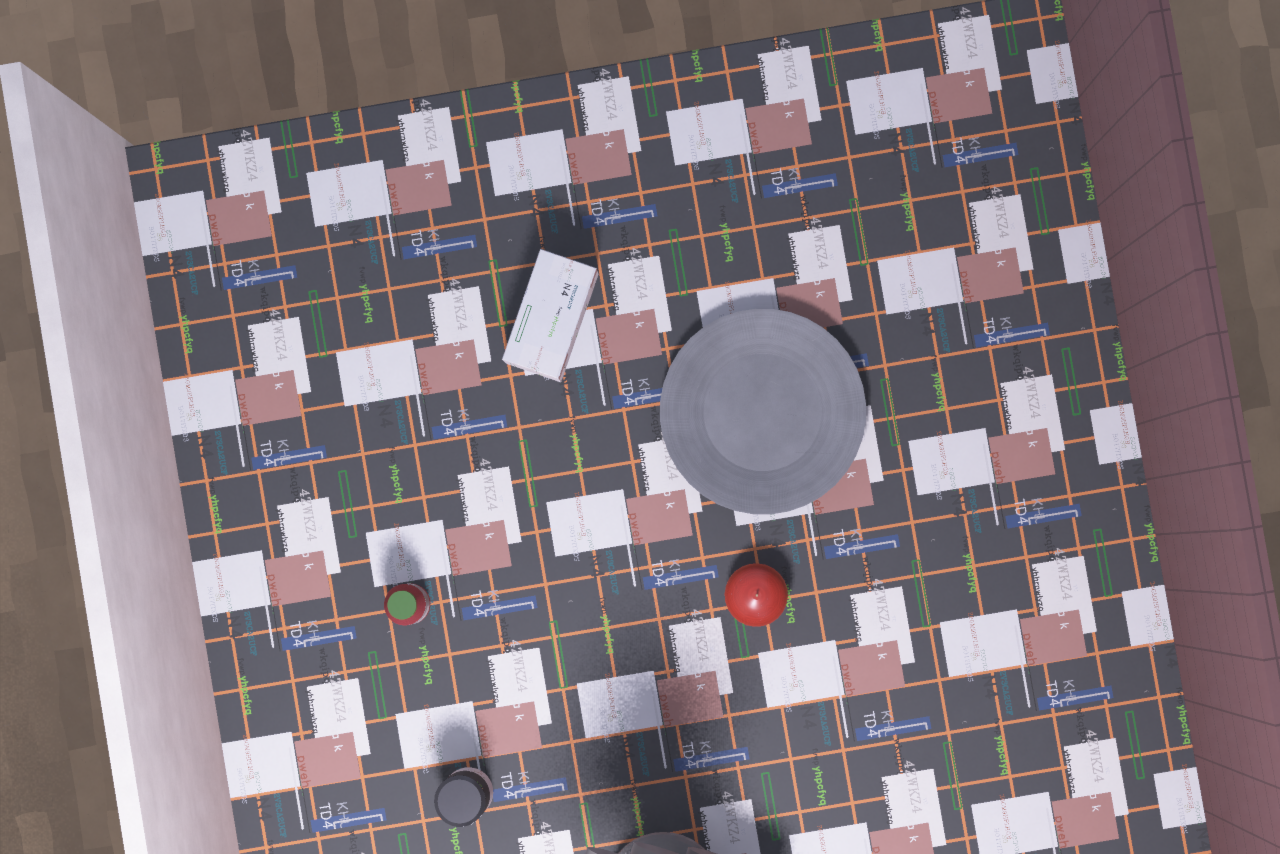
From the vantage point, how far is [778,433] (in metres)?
3.399

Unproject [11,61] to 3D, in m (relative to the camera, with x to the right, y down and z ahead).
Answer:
(-0.829, -0.482, 4.172)

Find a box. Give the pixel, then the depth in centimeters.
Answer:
(550, 315), 334.0 centimeters

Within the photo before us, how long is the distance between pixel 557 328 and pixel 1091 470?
0.594 m

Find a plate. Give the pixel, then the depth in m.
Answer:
(762,411), 3.400 m

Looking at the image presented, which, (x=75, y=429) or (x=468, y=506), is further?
(x=468, y=506)

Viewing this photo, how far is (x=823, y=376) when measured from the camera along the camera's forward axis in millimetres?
3396

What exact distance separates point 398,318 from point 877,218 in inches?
20.79

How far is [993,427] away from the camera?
11.152 feet

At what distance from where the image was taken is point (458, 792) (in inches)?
128.31

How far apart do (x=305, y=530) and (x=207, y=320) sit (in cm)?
25.1

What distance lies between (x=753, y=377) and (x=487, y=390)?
28.7 cm

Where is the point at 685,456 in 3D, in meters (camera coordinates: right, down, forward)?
(0.049, 0.032, 3.386)

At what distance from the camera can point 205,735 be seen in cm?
330.3

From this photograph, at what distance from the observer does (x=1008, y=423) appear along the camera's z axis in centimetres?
339.9

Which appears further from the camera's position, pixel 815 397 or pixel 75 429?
pixel 815 397

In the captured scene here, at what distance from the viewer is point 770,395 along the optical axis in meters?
3.401

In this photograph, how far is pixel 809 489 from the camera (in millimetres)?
3381
